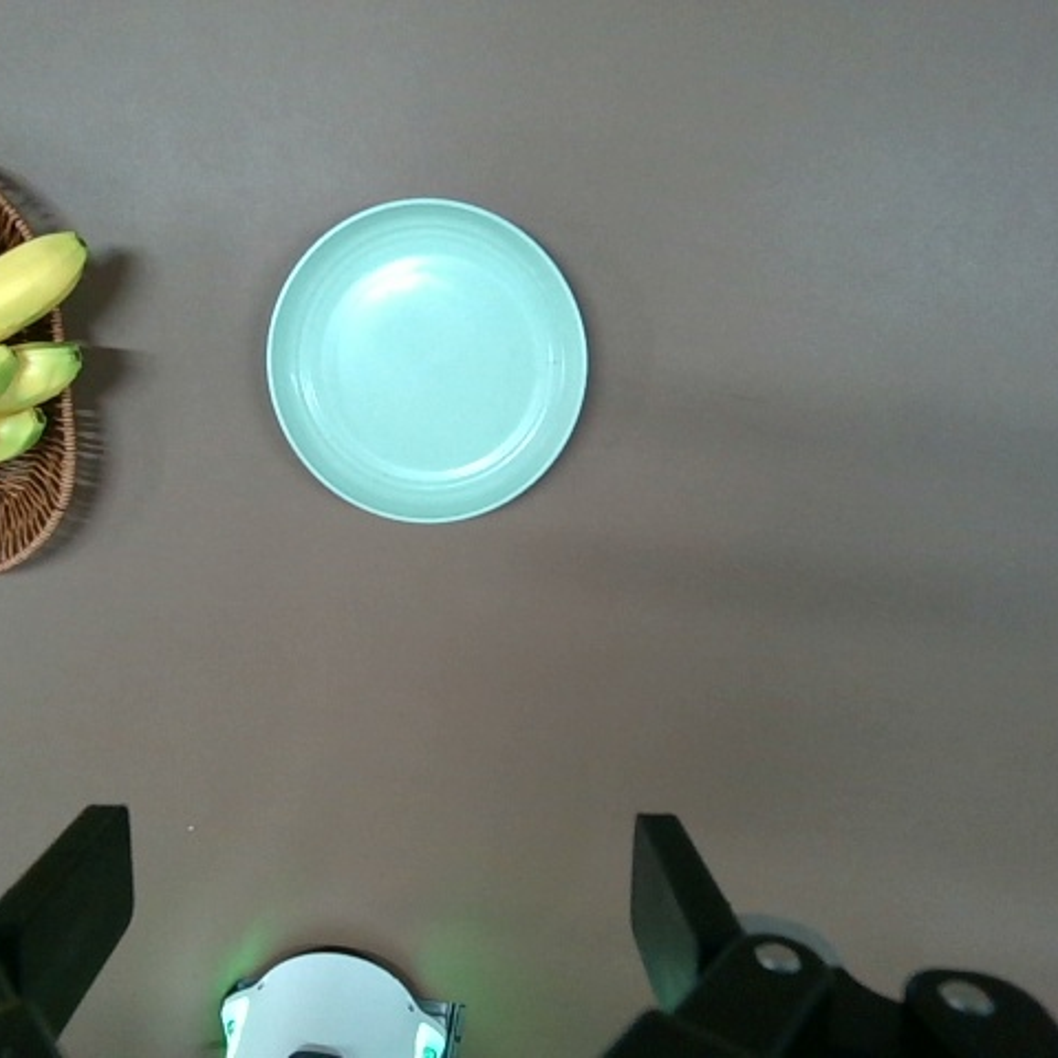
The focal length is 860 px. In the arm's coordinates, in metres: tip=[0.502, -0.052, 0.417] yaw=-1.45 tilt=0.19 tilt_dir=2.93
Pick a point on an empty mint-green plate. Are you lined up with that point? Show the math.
Empty mint-green plate: pixel (426, 360)
Going straight down, the gripper lands at: (458, 467)
Offset right in the picture ≈ -0.020 m
Offset up in the picture ≈ 0.070 m
Picture right, in the arm's axes = (cos(yaw), sin(yaw)) = (cos(-1.45), sin(-1.45)) = (0.121, -0.993)
Picture up, in the arm's axes = (-sin(yaw), cos(yaw)) = (0.993, 0.121)
Move = offset right · picture right + offset up · picture up = -0.020 · (0.121, -0.993) + 0.070 · (0.993, 0.121) = (0.067, 0.028) m
Goal = tip + move = (0.502, -0.052) + (0.067, 0.028) = (0.569, -0.024) m
Length of the move = √(0.067² + 0.028²) = 0.073 m
Lined up (within 0.02 m)? 0.073 ≥ 0.02, so no
